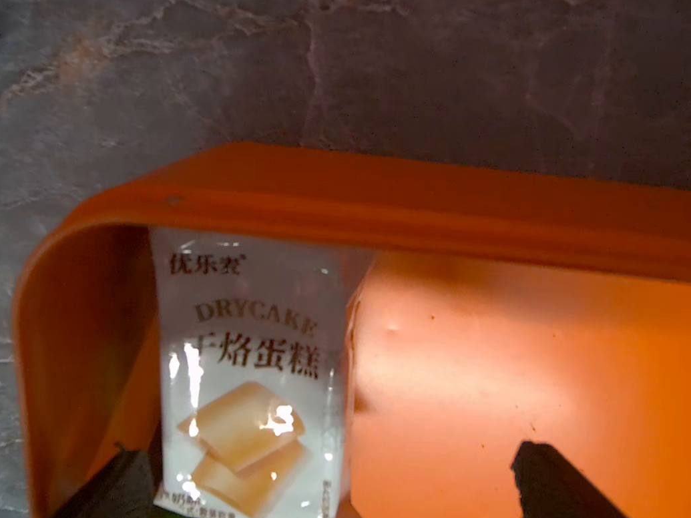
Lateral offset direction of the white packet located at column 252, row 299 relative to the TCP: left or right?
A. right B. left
B. left
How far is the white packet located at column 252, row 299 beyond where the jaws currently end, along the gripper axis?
0.015 m
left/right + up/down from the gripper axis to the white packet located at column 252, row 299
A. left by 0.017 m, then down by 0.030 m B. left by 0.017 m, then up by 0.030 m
B. left by 0.017 m, then up by 0.030 m
